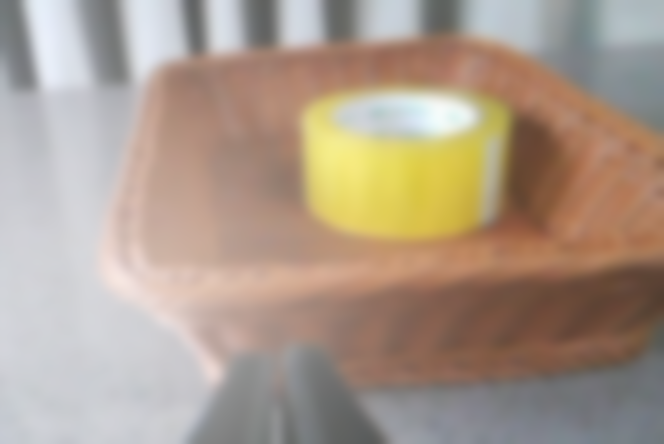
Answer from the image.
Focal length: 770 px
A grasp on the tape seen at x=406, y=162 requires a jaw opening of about 10.8 centimeters.
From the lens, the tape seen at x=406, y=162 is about 37.9 centimeters away.
